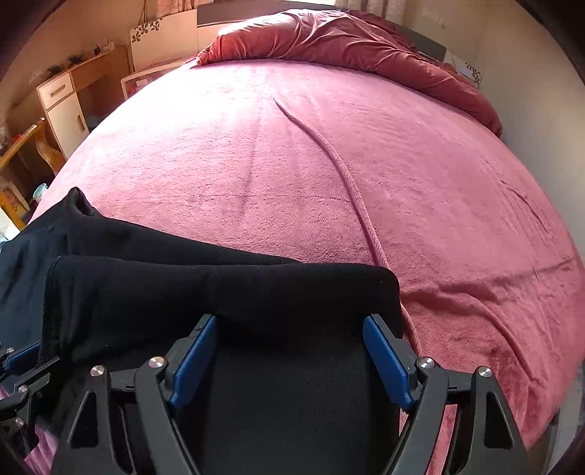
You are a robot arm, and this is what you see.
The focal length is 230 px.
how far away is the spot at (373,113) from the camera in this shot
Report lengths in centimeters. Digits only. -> 34.3
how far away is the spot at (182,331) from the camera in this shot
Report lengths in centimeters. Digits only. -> 11.3
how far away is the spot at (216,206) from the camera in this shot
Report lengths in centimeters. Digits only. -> 19.2
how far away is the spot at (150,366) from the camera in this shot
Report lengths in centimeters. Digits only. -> 6.5
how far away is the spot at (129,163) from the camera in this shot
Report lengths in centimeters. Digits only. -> 22.9
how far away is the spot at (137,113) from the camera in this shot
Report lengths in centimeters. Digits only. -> 32.6
